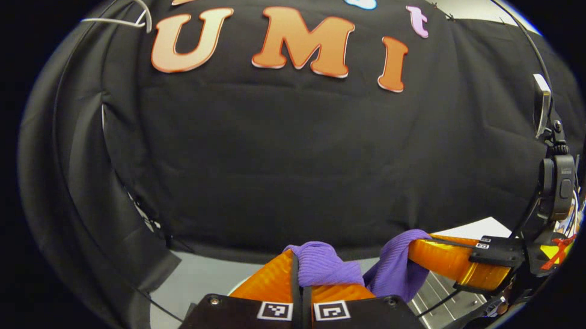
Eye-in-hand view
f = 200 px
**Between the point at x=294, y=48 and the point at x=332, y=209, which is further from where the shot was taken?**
point at x=332, y=209

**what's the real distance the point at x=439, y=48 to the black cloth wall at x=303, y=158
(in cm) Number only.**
83.8

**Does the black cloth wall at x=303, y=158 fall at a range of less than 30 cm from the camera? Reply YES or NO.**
NO.

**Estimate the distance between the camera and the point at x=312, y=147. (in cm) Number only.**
68.6

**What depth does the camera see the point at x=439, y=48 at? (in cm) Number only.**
49.8

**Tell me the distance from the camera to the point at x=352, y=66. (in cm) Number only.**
58.5

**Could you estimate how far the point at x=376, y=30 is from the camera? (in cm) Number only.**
52.7

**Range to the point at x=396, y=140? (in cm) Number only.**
67.1

